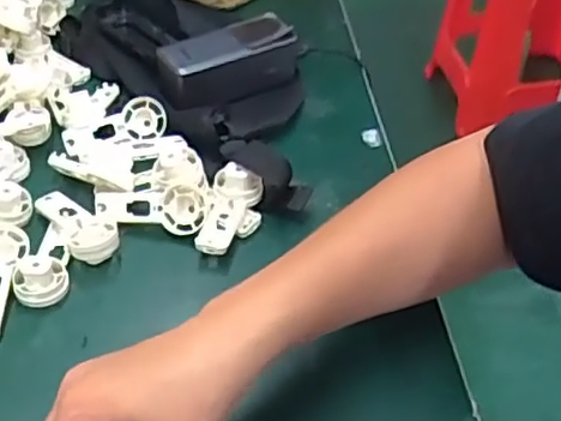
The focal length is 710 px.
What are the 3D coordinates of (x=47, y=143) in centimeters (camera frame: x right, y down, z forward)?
(-22.1, -6.3, 66.7)

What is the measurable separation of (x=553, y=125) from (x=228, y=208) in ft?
0.84

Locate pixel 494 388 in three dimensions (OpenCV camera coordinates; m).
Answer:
(0.397, 0.334, 1.349)

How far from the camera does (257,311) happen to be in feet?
1.28

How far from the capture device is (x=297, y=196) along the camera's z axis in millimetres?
590

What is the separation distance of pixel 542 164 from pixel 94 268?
0.32m

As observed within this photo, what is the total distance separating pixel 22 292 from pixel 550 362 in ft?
3.65

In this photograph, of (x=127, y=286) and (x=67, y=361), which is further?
(x=127, y=286)

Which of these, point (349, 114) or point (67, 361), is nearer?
point (67, 361)

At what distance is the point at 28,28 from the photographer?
29.10 inches

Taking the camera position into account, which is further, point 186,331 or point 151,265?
point 151,265

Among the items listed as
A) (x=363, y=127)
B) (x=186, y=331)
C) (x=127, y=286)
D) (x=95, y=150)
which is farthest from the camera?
(x=363, y=127)

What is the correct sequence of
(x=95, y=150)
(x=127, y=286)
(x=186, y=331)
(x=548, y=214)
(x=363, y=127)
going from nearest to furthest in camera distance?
(x=186, y=331)
(x=548, y=214)
(x=127, y=286)
(x=95, y=150)
(x=363, y=127)

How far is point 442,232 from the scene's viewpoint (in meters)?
0.45

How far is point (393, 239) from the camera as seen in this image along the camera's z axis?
44.0cm

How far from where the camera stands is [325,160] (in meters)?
0.65

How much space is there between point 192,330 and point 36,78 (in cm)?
37.2

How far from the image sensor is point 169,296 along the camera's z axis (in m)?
0.52

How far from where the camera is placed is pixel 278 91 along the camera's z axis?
72.3 centimetres

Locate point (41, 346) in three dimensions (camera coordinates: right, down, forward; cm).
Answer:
(-16.9, 9.5, 48.4)

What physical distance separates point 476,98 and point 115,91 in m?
1.53

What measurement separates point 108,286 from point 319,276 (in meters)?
0.19

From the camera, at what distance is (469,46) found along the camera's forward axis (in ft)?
7.26
